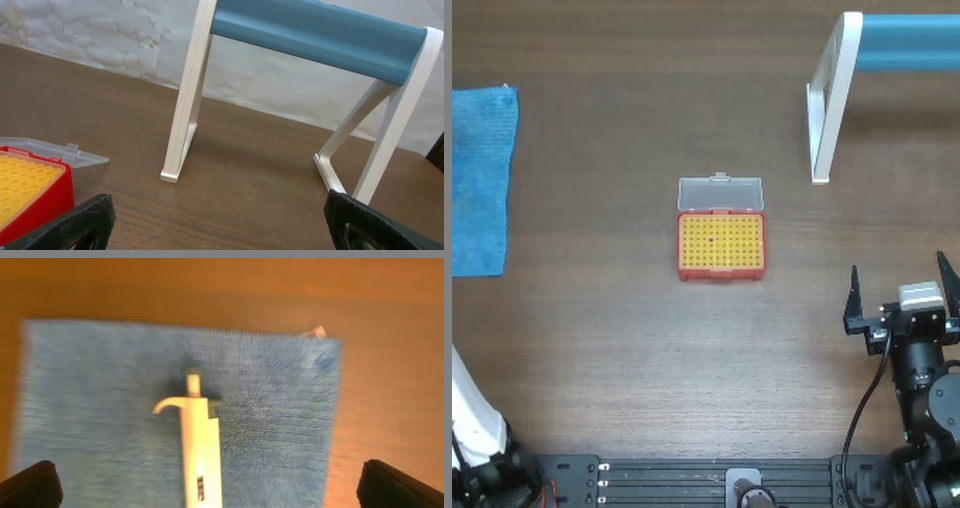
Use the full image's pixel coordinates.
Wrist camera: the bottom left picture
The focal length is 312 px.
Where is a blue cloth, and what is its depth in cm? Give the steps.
Location: (93, 402)
Edges: (14, 426), (330, 436)
Size in the image = √((330 − 14)² + (436 − 426)²) = 316 px
Physical size ≈ 28.9 cm
Distance = focal length × physical size / size in the image = 312 × 28.9 / 316 = 28.5 cm
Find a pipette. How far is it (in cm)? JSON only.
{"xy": [201, 455], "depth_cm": 25.8}
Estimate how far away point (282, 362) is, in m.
0.269
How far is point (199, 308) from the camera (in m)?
0.283
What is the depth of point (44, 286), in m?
0.293
